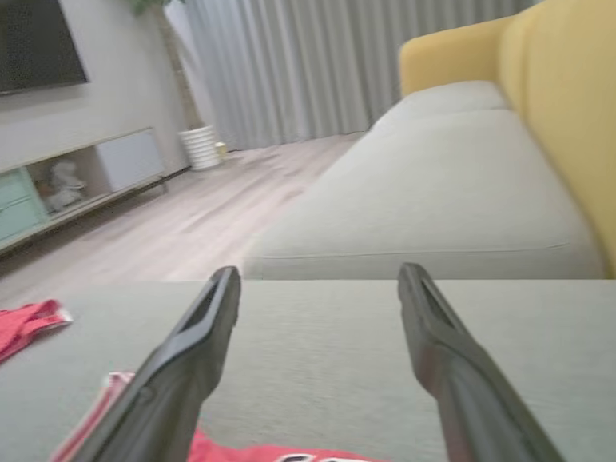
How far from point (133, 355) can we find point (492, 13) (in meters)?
3.68

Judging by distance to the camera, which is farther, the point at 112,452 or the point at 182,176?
the point at 182,176

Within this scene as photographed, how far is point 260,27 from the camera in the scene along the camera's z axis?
12.438 feet

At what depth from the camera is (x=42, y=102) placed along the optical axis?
2.55 meters

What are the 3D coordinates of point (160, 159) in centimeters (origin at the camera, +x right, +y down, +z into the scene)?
(-109.2, -53.1, 295.8)

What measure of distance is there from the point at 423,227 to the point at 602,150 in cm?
27.4

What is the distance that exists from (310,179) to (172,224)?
0.87m

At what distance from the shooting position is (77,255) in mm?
2070

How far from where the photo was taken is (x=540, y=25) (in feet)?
3.57

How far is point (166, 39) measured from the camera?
3390 mm

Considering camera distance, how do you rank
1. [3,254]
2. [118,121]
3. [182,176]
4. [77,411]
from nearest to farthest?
[77,411] < [3,254] < [118,121] < [182,176]

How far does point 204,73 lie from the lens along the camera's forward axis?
4.16 meters

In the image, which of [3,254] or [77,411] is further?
[3,254]

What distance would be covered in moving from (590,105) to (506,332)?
1.673 feet

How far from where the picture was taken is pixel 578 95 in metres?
0.68

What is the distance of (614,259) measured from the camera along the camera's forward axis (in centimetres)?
51.2

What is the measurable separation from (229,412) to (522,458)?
0.27 metres

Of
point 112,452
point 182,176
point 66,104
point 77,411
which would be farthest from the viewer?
point 182,176

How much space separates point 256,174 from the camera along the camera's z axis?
2.96 meters

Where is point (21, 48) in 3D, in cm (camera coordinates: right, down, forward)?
(-171.3, -109.2, 235.8)

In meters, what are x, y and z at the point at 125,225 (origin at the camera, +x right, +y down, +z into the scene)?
(-1.113, -0.031, 2.420)

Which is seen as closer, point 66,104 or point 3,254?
point 3,254

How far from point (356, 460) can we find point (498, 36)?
2753 mm
